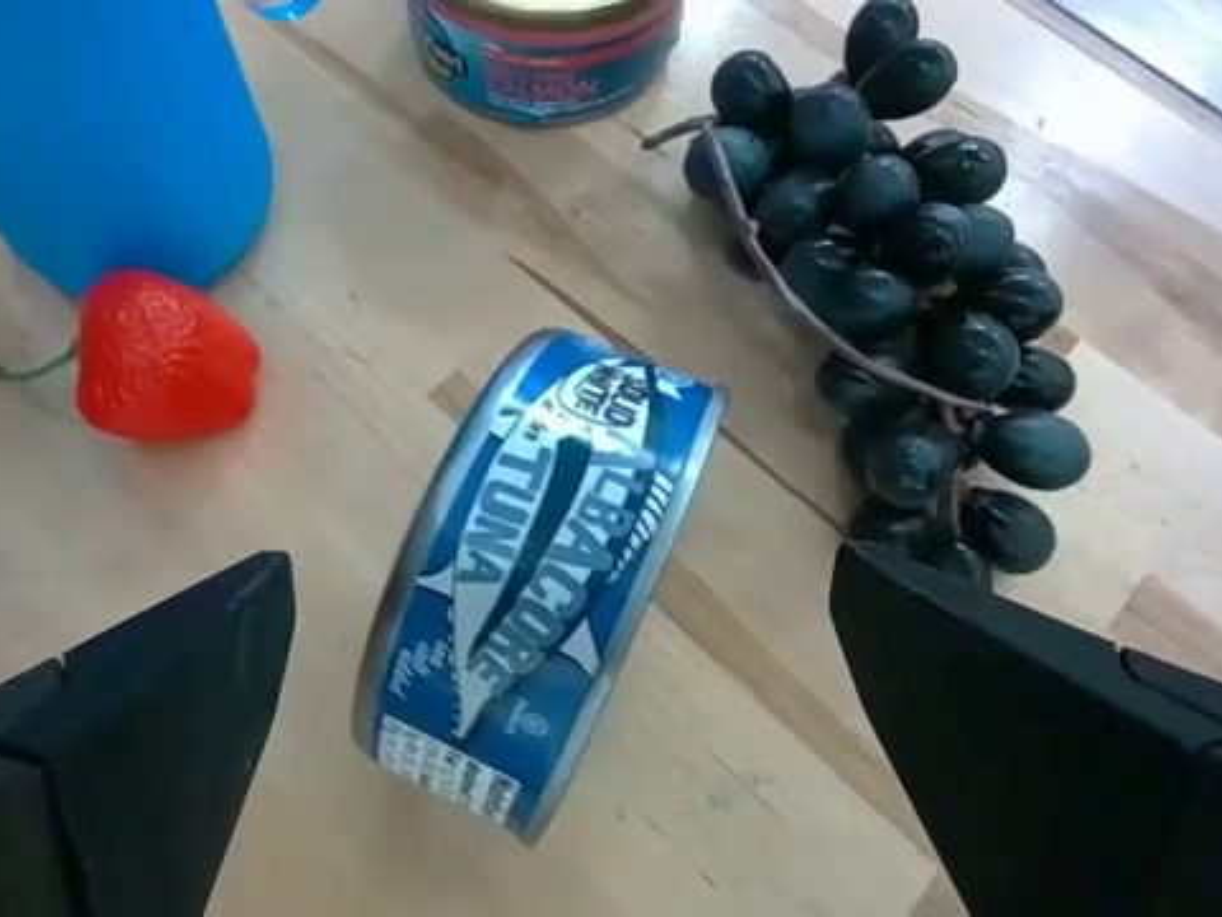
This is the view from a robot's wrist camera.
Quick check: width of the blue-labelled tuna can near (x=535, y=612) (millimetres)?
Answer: 33 millimetres
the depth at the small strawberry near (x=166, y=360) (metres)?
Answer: 0.182 metres
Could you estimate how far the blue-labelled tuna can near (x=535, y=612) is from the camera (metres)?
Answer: 0.110 metres
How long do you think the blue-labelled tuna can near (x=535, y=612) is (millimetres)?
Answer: 73 millimetres
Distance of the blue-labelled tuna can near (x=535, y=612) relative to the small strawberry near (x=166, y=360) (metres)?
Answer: 0.115 metres
